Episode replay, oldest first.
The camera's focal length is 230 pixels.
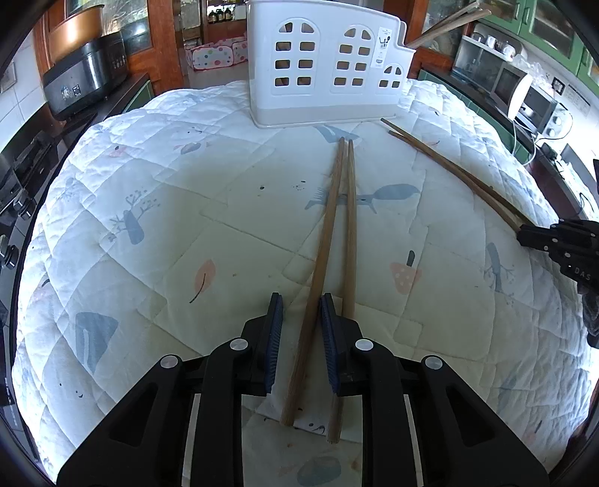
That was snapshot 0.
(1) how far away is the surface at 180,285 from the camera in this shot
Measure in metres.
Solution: Somewhere near 0.127 m.
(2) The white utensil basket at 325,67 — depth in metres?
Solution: Maybe 0.180 m.
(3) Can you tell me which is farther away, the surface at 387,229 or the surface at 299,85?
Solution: The surface at 299,85, by depth.
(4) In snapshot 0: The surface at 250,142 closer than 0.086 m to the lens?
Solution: No
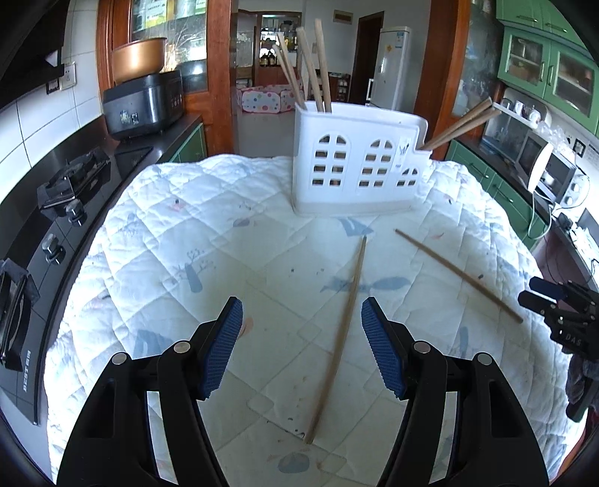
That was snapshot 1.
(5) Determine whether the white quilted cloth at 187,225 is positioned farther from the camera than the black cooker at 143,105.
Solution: No
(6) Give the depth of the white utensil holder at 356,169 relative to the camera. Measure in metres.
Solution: About 0.272 m.
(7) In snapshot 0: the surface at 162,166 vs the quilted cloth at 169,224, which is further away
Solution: the surface at 162,166
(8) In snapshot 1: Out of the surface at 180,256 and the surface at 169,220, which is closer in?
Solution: It looks like the surface at 180,256 is nearer.
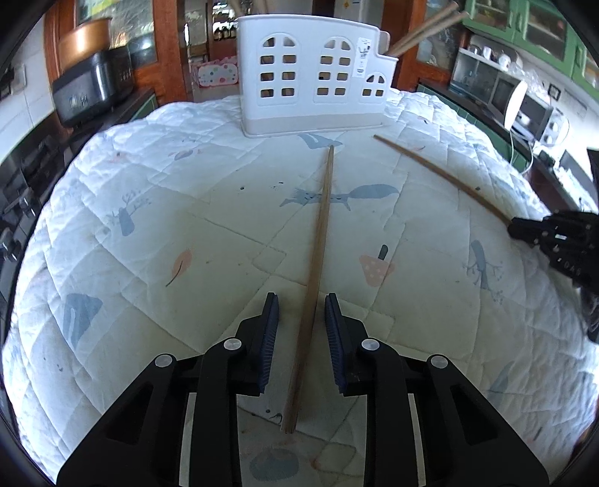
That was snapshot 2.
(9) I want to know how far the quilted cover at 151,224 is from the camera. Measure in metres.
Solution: I'd estimate 0.156 m.
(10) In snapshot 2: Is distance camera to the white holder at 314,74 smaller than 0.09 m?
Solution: No
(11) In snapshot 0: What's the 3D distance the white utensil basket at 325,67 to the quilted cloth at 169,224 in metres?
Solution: They're about 0.203 m apart.
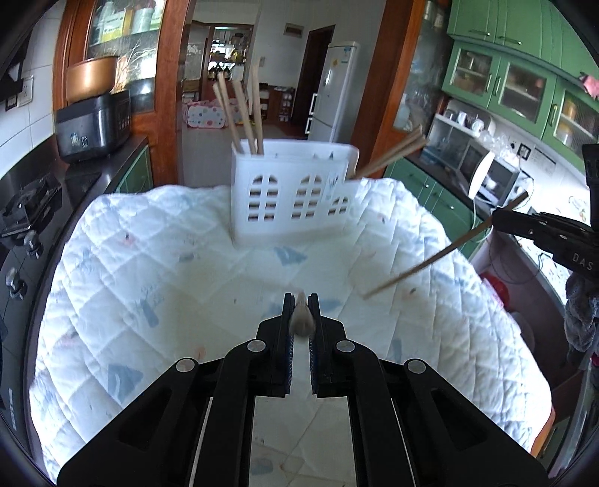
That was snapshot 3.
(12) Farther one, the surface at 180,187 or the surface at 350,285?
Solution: the surface at 180,187
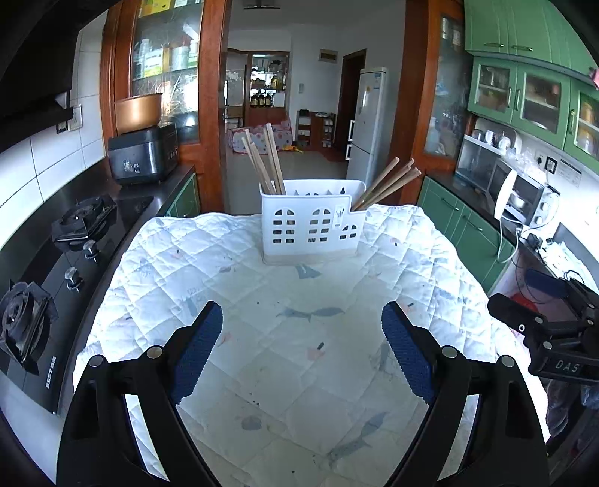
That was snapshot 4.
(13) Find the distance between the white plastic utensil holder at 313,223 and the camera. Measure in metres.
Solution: 0.395 m.
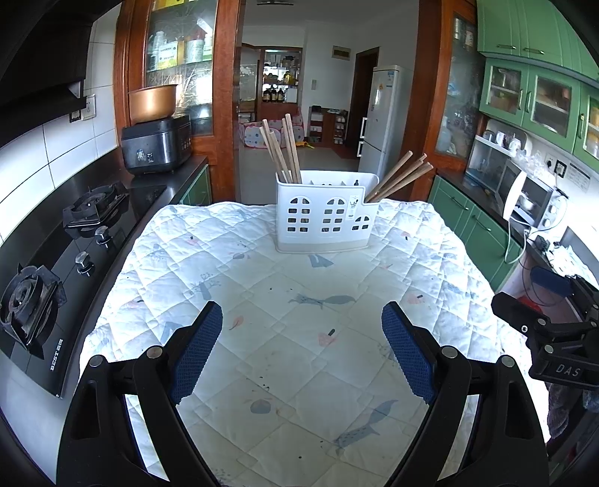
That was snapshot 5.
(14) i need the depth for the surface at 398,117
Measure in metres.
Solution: Roughly 1.707 m from the viewpoint.
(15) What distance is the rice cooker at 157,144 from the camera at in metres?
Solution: The rice cooker at 157,144 sits about 0.718 m away.
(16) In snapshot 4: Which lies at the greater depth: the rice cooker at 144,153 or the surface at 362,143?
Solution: My answer is the surface at 362,143.
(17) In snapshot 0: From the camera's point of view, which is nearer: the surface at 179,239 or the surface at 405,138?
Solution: Should be the surface at 179,239.
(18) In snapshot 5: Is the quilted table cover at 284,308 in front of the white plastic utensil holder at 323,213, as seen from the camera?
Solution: Yes
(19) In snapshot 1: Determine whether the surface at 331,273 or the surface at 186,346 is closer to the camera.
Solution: Pretty sure it's the surface at 186,346.
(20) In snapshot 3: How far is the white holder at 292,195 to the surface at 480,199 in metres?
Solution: Roughly 1.089 m.
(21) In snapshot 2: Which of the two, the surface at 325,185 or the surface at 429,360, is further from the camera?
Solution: It's the surface at 325,185.
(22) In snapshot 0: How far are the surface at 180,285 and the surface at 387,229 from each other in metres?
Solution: About 0.145 m, straight-line.
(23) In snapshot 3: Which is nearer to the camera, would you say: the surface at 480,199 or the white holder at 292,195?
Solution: That's the white holder at 292,195.
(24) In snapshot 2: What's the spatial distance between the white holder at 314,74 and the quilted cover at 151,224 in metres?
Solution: The distance is about 0.216 m.
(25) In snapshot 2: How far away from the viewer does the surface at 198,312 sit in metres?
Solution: Depth: 0.119 m.
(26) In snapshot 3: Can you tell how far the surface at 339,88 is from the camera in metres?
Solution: Looks like 1.648 m.
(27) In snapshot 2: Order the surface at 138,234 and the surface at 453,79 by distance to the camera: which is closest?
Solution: Looks like the surface at 138,234.
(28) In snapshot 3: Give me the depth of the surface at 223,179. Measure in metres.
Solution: Somewhere near 2.088 m.
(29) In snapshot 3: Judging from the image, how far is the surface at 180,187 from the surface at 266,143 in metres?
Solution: Roughly 0.227 m in a straight line.
